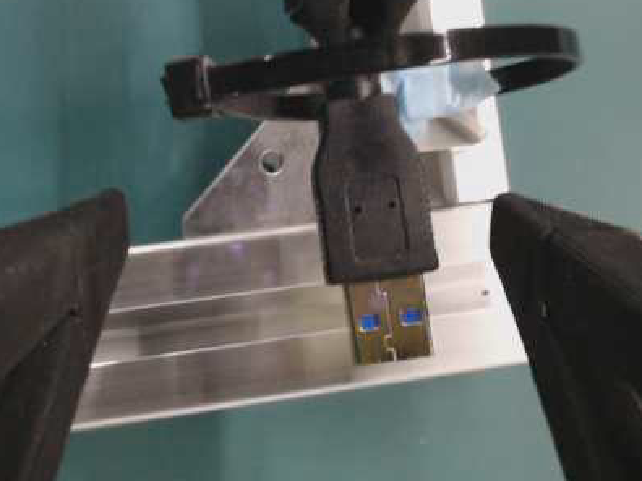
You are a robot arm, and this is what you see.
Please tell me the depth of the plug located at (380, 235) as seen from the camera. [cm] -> 15.1 centimeters
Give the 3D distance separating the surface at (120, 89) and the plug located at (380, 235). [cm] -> 8.0 centimeters
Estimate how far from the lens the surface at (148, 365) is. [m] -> 0.178 meters
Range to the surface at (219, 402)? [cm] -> 17.9 centimeters
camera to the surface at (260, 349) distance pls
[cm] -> 18.1 centimeters
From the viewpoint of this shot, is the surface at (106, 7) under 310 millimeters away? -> yep
